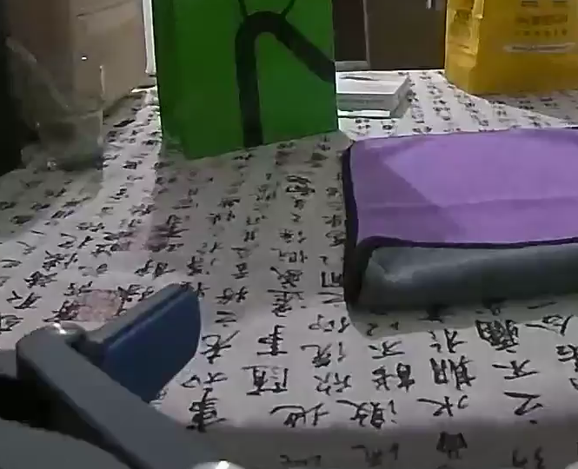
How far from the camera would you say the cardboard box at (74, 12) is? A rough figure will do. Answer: The estimated depth of the cardboard box at (74, 12) from the camera is 639 mm.
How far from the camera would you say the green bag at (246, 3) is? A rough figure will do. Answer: The estimated depth of the green bag at (246, 3) from the camera is 594 mm.
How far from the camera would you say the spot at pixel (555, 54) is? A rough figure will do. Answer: The estimated depth of the spot at pixel (555, 54) from the camera is 778 mm.
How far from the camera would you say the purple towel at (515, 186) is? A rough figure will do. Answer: The estimated depth of the purple towel at (515, 186) from the camera is 492 mm.
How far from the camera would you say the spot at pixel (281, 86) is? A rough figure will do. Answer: The estimated depth of the spot at pixel (281, 86) from the camera is 642 mm.
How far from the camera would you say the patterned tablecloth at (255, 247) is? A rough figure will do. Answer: The estimated depth of the patterned tablecloth at (255, 247) from the camera is 438 mm.
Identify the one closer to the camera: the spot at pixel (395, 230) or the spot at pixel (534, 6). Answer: For the spot at pixel (395, 230) versus the spot at pixel (534, 6), closer to the camera is the spot at pixel (395, 230).
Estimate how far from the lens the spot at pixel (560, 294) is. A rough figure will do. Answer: The picture puts the spot at pixel (560, 294) at a depth of 349 mm.
